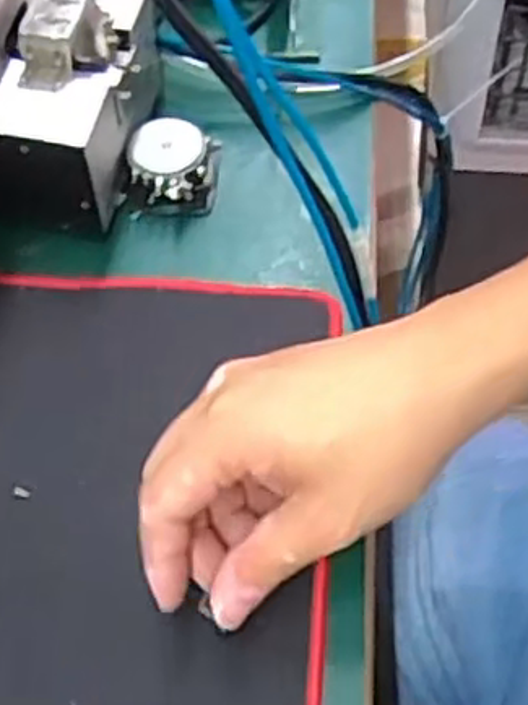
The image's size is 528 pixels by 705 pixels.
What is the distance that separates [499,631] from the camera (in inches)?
22.56

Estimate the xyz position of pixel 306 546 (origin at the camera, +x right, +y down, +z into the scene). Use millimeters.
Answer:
(16, 73, 384)

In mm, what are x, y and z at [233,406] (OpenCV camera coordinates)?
(-11, 20, 375)

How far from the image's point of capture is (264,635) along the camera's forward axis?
1.387 ft

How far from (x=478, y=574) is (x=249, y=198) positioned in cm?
24.7

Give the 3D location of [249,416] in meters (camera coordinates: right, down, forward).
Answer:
(-0.005, 0.023, 0.373)

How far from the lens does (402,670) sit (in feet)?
2.028

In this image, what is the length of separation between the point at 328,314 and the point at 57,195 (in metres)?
0.151

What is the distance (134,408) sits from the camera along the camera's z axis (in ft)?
1.620

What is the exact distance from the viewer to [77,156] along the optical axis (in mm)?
492

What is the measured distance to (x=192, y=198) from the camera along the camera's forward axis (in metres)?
0.560

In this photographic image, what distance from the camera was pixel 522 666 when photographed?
22.45 inches

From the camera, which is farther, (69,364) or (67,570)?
(69,364)

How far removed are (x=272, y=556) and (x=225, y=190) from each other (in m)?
0.238

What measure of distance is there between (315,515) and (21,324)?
21.7 centimetres

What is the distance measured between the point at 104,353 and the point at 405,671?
273 mm

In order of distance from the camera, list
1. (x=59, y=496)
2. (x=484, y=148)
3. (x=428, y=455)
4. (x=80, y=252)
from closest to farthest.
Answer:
(x=428, y=455) < (x=59, y=496) < (x=80, y=252) < (x=484, y=148)

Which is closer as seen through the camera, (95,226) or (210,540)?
(210,540)

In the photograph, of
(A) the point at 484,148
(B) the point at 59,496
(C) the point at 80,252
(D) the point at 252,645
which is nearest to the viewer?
(D) the point at 252,645

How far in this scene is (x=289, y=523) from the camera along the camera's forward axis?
1.254 ft

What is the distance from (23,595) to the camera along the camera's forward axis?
449 millimetres

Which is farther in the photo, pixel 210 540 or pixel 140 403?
pixel 140 403
